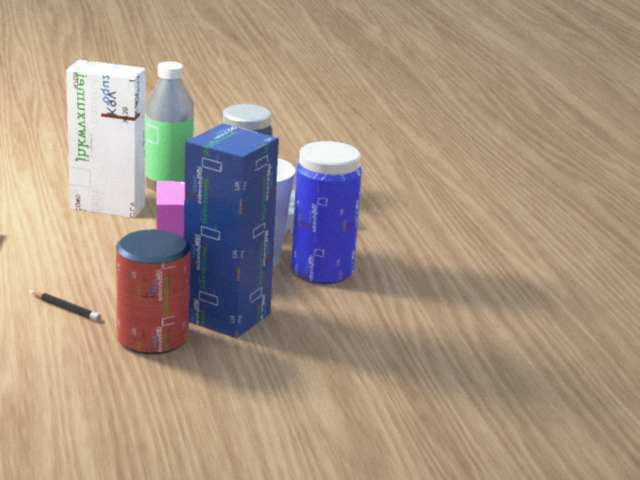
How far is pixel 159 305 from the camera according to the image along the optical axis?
129.6cm

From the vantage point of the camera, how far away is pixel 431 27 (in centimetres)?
248.0

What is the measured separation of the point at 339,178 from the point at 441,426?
0.33 meters

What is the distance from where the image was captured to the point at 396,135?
6.361 feet

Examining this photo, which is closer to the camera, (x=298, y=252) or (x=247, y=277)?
(x=247, y=277)

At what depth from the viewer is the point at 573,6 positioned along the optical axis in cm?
268.5

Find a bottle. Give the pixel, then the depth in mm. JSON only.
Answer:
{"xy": [168, 127], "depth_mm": 1656}

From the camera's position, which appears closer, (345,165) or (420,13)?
(345,165)

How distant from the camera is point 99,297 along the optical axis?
4.681 ft

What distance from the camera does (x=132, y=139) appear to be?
1.57 metres

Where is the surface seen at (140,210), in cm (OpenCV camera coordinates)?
(-22.6, -3.7, 163.8)

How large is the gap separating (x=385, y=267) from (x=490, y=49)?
0.95m

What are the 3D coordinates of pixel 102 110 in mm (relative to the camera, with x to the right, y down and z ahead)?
(-262, -156, 1567)

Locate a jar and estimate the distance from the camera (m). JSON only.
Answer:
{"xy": [326, 212], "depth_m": 1.442}

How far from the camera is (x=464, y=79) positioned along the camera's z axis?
2202 mm

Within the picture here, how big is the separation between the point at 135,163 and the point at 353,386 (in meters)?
0.46

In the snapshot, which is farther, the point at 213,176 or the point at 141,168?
the point at 141,168

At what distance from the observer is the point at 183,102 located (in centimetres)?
165.5

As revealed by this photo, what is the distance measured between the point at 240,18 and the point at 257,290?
1185mm
